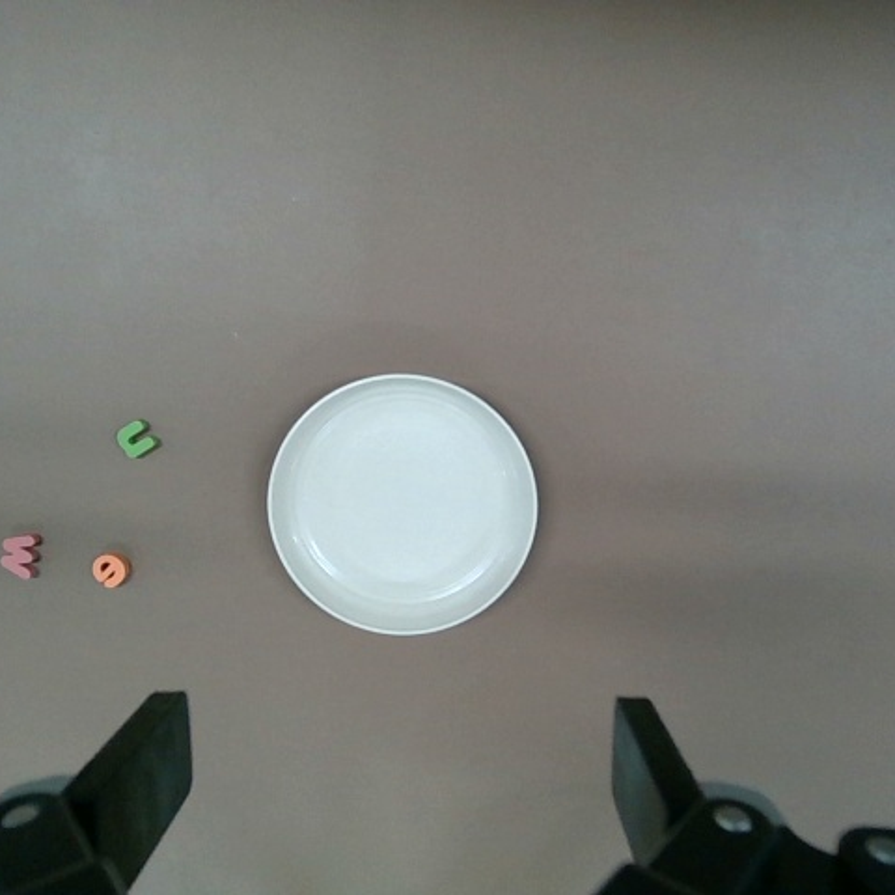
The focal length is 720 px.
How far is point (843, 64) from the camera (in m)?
0.49
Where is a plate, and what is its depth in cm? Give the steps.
Location: (403, 504)
Endpoints: (267, 505), (537, 505)
Size in the image = 537 − 267 = 270 px
Real size ≈ 19.9 cm
Distance from the camera = focal length × real size / size in the image = 720 × 19.9 / 270 = 53.1 cm
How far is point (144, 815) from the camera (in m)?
0.13
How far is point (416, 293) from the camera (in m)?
0.53
